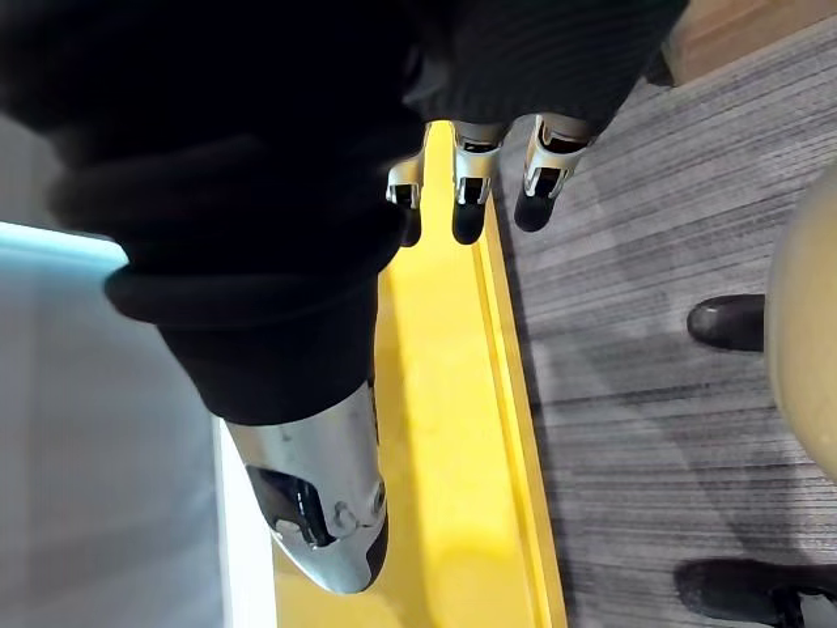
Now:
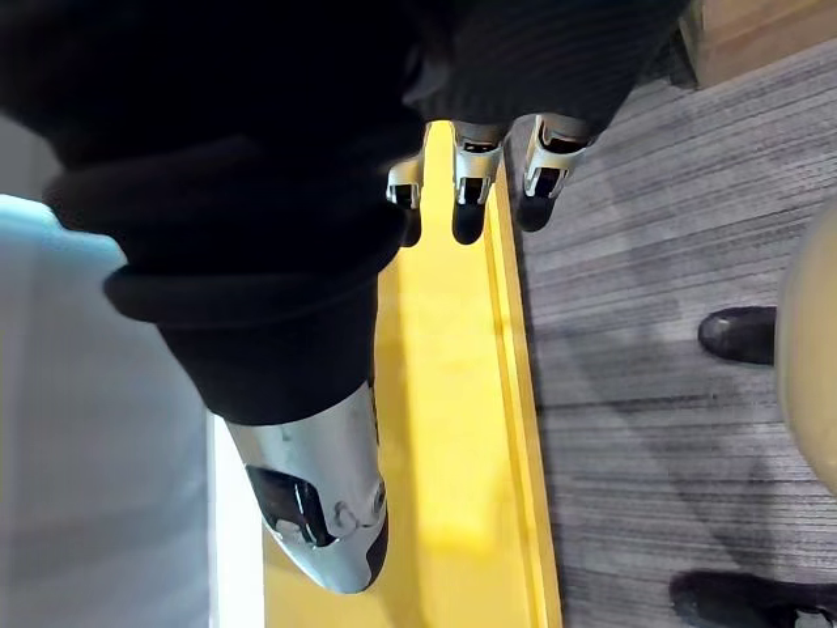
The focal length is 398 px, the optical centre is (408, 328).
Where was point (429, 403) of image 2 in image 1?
[426, 406]
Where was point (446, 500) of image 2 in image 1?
[447, 500]
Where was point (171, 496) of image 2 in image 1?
[180, 510]
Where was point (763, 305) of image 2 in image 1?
[749, 293]
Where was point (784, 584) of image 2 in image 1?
[785, 567]
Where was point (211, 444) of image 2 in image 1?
[218, 455]
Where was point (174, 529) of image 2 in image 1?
[184, 542]
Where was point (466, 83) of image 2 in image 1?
on the gripper
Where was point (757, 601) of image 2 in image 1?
[760, 586]
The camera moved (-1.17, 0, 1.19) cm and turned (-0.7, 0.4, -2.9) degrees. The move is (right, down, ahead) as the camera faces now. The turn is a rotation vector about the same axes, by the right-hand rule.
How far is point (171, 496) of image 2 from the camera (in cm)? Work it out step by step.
Match in image 1: (180, 510)
Lens distortion: small
Corrected for the turn = (180, 510) rotated by (0.7, -0.4, 2.9) degrees = (169, 493)
Disparity in y = 493 - 496 = -3 px, too small to triangulate
Depth by eye ≈ 82.0 cm
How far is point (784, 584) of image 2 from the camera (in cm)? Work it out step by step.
Match in image 1: (785, 567)
Lens distortion: small
Corrected for the turn = (785, 567) rotated by (0.7, -0.4, 2.9) degrees = (765, 577)
Disparity in x = 765 - 784 = -19 px
Pixels from centre = 765 - 408 = 357 px
Depth = (focal length · move right - pixels from centre · move ahead) / disparity = (398 · (-1.17) - 357 · 1.19) / (-19) = (-465.66 - 424.83) / (-19) = -890.49 / (-19) = 46.9 cm
